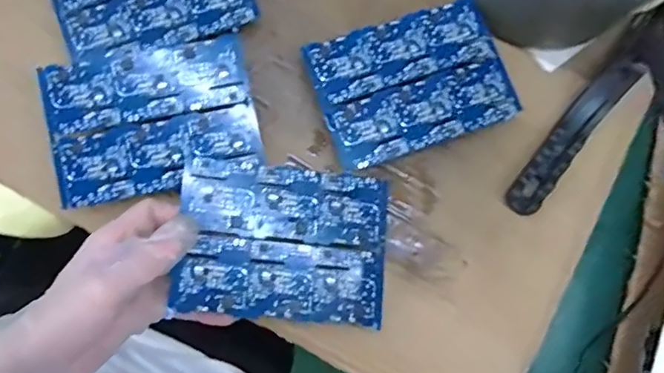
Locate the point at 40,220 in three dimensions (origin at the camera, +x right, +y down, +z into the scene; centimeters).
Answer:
(-21.1, 2.5, 36.6)

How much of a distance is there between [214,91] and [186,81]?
20mm

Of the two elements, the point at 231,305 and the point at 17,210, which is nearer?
the point at 231,305

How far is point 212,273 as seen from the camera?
12.65 inches

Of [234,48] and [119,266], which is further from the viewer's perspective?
[234,48]

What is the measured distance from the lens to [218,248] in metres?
0.324

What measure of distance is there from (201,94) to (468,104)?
0.187 m

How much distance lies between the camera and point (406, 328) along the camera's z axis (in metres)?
0.370

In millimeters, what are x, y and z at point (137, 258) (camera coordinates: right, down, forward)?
(-115, 42, 303)

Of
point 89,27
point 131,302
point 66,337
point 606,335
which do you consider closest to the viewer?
point 66,337

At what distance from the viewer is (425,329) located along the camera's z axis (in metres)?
0.370

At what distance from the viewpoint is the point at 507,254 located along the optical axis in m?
0.382

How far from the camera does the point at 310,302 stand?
0.335 m

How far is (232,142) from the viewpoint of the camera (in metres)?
0.351

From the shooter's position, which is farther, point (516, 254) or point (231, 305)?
point (516, 254)

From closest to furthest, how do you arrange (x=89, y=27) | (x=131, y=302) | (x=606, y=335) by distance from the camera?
(x=131, y=302)
(x=89, y=27)
(x=606, y=335)

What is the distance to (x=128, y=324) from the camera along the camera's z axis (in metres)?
0.322

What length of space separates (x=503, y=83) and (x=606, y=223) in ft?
0.420

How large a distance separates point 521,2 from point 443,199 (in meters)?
0.143

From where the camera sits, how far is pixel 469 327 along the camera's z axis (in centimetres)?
36.8

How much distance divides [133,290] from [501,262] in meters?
0.245

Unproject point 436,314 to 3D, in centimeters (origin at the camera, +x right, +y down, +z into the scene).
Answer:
(7.0, 8.6, 37.1)

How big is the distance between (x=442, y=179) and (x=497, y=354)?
122mm
